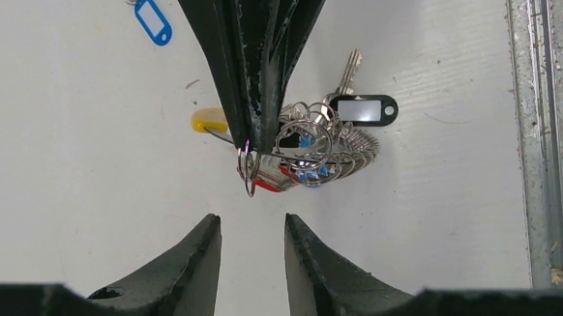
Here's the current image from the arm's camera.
Prompt: Distance of the blue tag at pixel <149, 14> from the lens? Use millimeters. A rough figure will do.
Response: 335 mm

Prompt: Identify whether the blue tag at pixel <149, 14> is left or right of the gripper in the image.
Response: left

